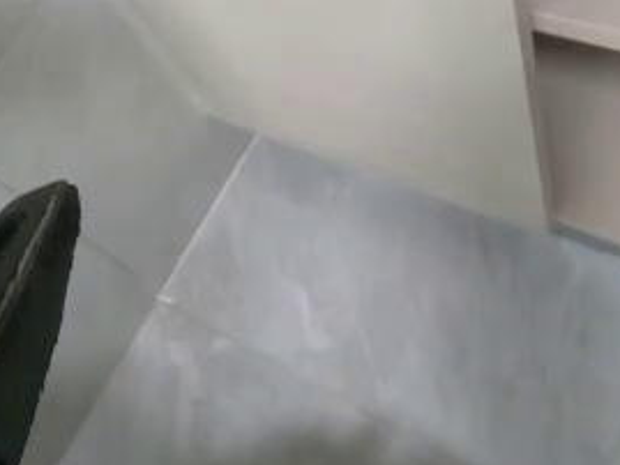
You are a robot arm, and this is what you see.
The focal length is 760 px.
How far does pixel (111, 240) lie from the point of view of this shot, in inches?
Approximately 32 in
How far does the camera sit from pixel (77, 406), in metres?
Approximately 0.86 m
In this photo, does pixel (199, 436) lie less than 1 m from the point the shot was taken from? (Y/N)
Y
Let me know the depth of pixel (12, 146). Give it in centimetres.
Approximately 67 cm
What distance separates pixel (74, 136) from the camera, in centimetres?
Approximately 72 cm
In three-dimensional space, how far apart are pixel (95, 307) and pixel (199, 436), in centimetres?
Approximately 18 cm
